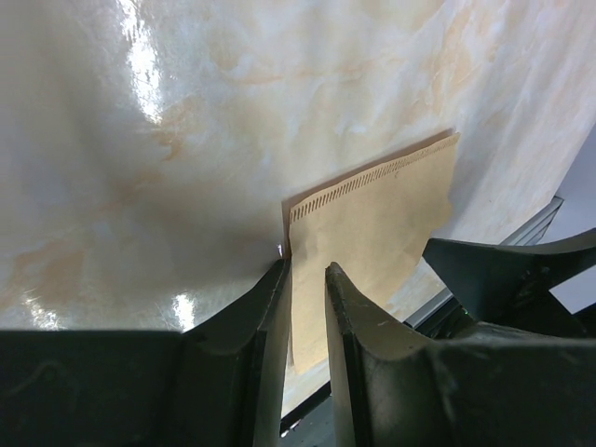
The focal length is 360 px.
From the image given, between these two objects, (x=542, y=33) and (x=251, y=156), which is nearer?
(x=251, y=156)

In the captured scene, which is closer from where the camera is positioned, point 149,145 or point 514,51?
point 149,145

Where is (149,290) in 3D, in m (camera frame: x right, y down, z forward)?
(-0.047, 0.020, 0.110)

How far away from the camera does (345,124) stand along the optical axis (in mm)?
131

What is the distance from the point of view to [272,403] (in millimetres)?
82

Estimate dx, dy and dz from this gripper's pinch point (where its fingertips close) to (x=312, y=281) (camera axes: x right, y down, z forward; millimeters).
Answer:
(4, 8, 21)

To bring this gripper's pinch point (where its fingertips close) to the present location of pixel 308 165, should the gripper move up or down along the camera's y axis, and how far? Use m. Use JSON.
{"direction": "up", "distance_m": 0.040}

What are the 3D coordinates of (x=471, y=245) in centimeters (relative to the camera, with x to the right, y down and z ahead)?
(10.6, 1.3, 22.8)

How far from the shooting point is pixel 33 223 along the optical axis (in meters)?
0.079

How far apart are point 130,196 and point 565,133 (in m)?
0.419

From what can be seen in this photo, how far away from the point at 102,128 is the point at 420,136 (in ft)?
0.450

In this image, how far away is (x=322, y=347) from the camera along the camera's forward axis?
21.9 cm

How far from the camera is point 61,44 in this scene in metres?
0.067

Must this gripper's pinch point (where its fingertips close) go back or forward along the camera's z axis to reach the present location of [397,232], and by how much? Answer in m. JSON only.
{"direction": "forward", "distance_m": 0.056}

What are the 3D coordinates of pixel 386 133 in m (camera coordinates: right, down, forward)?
(0.035, -0.038, 0.152)

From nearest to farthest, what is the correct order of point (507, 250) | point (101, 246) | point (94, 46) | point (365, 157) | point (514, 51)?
1. point (94, 46)
2. point (101, 246)
3. point (365, 157)
4. point (514, 51)
5. point (507, 250)

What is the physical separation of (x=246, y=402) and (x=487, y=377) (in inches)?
1.56

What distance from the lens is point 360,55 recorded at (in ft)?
0.391

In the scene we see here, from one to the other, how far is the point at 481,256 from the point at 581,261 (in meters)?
0.058

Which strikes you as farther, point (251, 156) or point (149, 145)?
point (251, 156)

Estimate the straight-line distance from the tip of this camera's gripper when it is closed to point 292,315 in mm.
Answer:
35

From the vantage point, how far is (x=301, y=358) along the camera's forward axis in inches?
8.11

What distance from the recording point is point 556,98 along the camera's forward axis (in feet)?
0.926

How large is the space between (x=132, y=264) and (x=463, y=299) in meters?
0.214

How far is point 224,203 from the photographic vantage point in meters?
0.113

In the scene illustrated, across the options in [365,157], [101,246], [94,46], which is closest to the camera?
[94,46]

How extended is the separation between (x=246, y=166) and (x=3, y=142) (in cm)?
5.8
